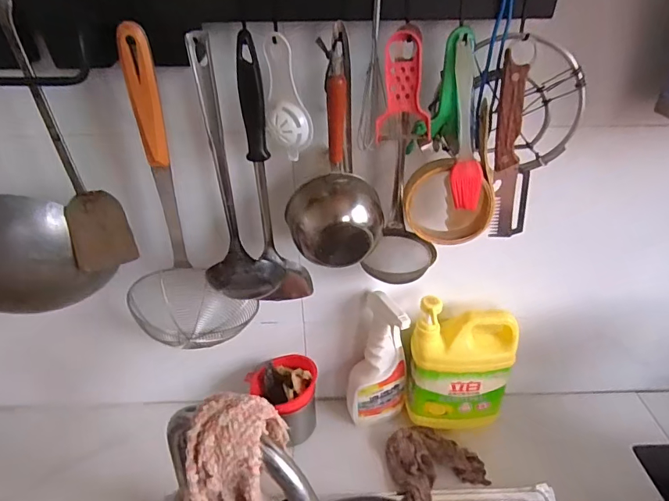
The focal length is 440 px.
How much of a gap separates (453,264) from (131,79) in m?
0.697

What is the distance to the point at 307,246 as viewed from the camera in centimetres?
48.0

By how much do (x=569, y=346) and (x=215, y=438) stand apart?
2.382 feet

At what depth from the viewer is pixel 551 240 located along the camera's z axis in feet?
2.704

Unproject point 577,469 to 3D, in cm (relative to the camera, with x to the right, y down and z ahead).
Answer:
(38.1, 34.3, 69.3)

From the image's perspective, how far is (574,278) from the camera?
831mm

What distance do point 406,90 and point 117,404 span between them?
644mm

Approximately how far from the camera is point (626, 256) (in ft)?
2.493

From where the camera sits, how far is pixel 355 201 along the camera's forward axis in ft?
1.586

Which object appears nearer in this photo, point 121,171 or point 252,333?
point 121,171

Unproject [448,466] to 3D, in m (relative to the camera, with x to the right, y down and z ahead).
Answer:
(0.169, 0.319, 0.652)

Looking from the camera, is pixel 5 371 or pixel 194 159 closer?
pixel 194 159

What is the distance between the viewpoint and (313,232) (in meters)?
0.474

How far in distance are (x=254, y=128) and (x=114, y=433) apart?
0.552 m

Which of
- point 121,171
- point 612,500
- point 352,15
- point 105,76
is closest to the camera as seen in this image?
point 352,15

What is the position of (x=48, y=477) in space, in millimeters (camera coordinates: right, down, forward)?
(-436, 347, 673)

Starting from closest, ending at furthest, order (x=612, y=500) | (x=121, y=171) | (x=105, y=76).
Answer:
(x=105, y=76) < (x=121, y=171) < (x=612, y=500)

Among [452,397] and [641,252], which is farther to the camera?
[641,252]

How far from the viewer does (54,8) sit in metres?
0.401

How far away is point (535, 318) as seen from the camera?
2.867 ft

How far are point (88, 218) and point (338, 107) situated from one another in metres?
0.302

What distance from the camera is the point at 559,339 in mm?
855

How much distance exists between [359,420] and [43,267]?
49.7 cm
